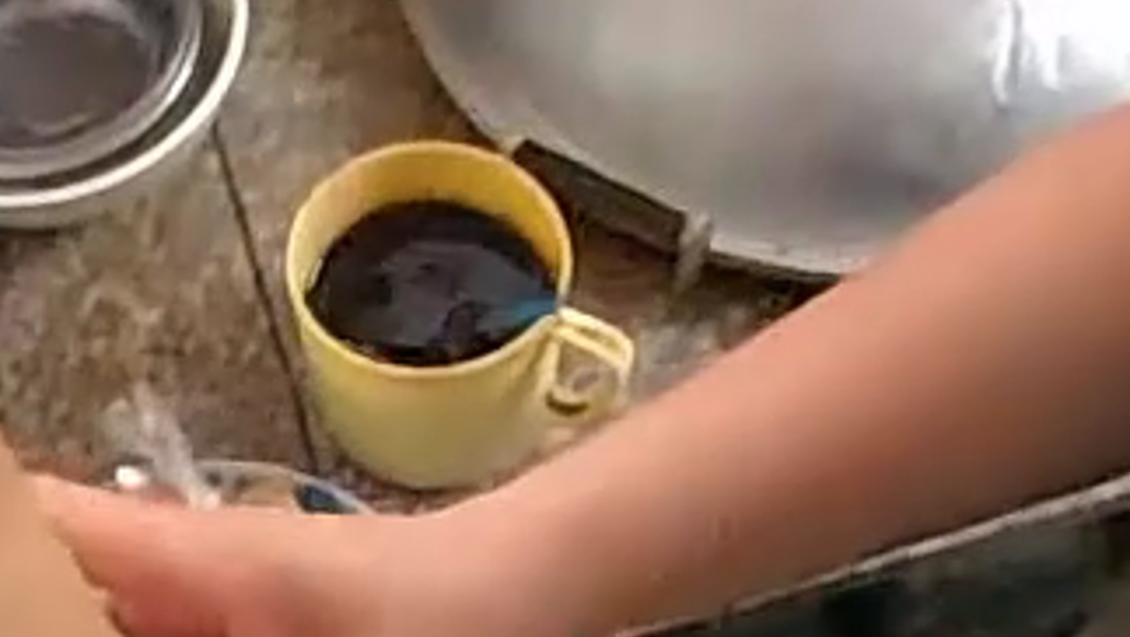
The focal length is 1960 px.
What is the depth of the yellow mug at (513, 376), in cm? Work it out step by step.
Edges: (351, 159), (518, 471)
Actual size: about 13.2 cm
Apparent size = sqrt((518 - 351)^2 + (471 - 159)^2) = 354 px
Depth = focal length * actual size / apparent size = 1960 * 13.2 / 354 = 73.1 cm
